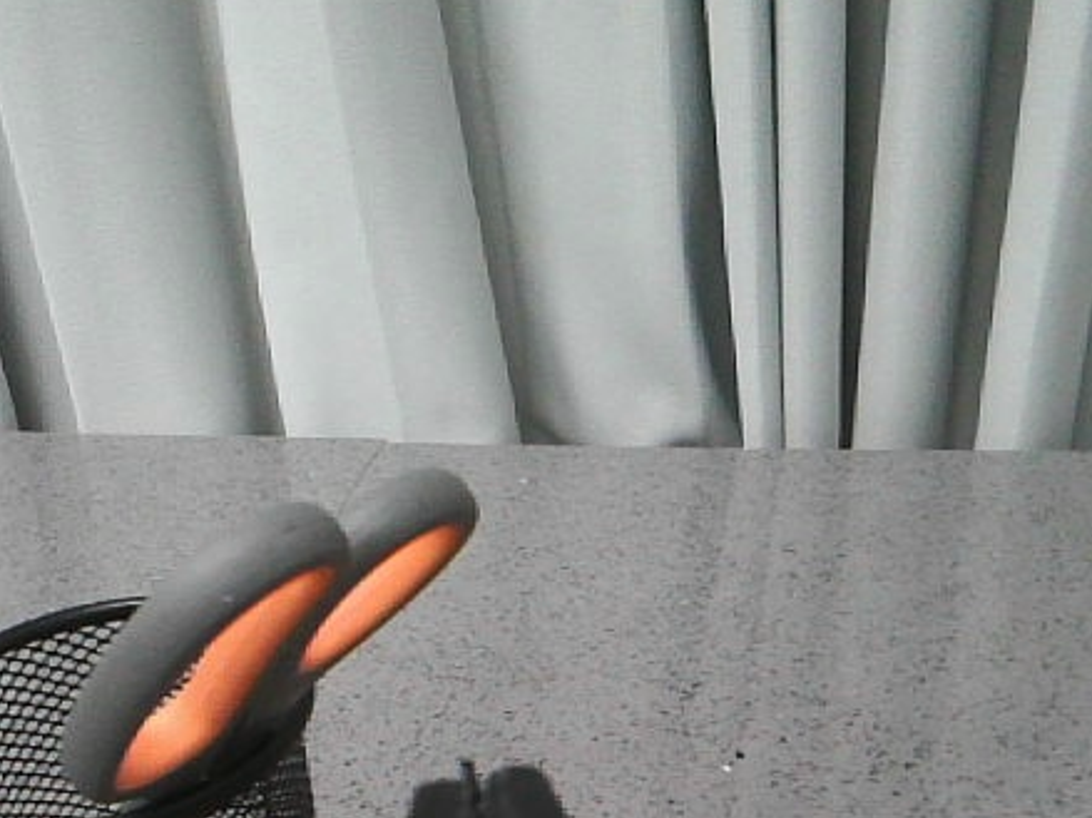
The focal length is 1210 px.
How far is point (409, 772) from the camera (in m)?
0.38
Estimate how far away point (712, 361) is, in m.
0.62
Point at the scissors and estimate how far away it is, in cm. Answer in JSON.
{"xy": [252, 655], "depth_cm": 19.4}
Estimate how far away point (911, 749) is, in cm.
37.9
